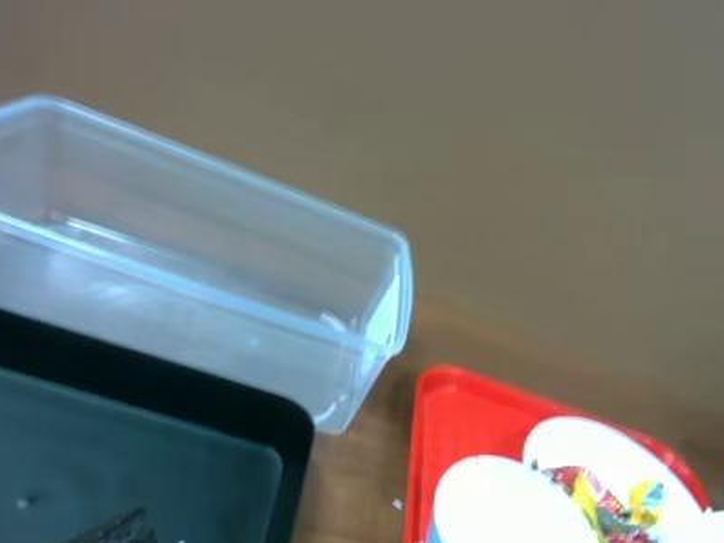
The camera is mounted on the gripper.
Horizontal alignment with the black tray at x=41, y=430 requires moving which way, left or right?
Left for the black tray at x=41, y=430.
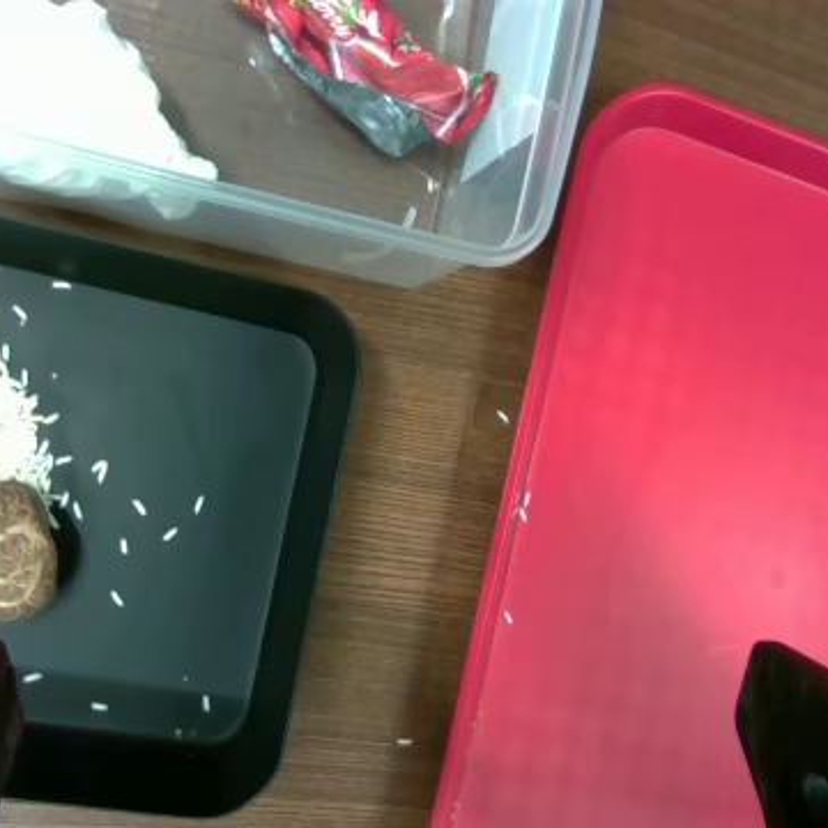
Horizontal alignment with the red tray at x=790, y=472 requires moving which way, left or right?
Right for the red tray at x=790, y=472.
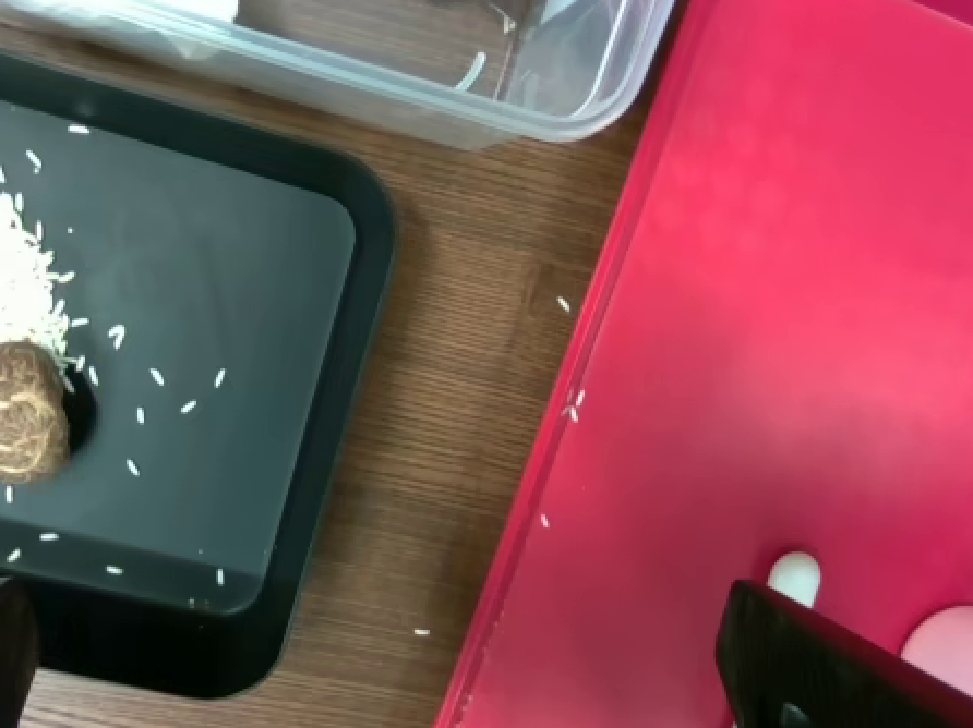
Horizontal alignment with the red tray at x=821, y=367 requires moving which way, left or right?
Right for the red tray at x=821, y=367.
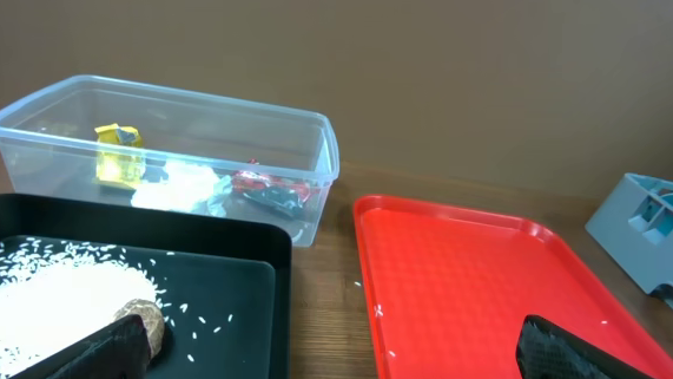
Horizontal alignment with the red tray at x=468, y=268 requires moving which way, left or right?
Right for the red tray at x=468, y=268.
